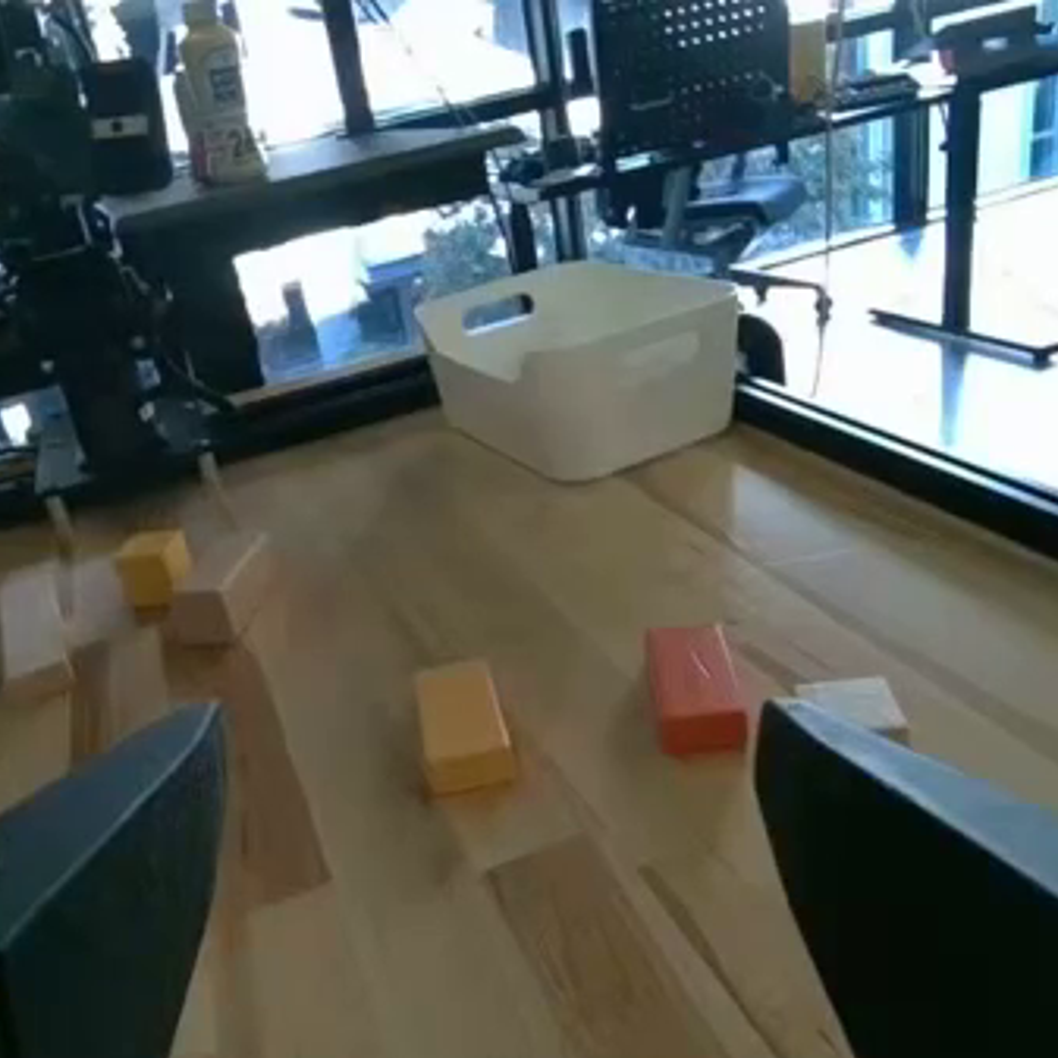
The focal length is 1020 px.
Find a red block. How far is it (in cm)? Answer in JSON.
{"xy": [695, 695], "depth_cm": 35.8}
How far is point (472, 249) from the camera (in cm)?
299.6
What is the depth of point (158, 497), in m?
0.69
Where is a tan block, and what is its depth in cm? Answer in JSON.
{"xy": [221, 594], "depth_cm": 48.2}
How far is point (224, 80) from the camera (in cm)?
106.3
